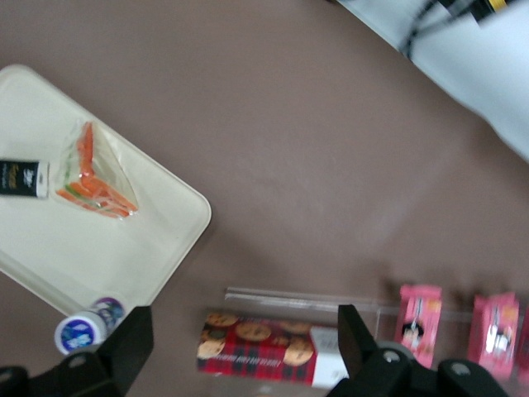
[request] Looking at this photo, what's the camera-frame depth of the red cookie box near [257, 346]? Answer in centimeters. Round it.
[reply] roughly 39 centimeters
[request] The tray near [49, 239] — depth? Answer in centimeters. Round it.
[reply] roughly 48 centimeters
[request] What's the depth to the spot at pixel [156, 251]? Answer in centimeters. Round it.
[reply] roughly 49 centimeters
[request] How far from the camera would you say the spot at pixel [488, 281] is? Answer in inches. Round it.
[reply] roughly 20 inches
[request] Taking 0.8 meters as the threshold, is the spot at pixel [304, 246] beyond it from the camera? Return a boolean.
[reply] false
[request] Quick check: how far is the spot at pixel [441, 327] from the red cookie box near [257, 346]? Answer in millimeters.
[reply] roughly 317 millimeters
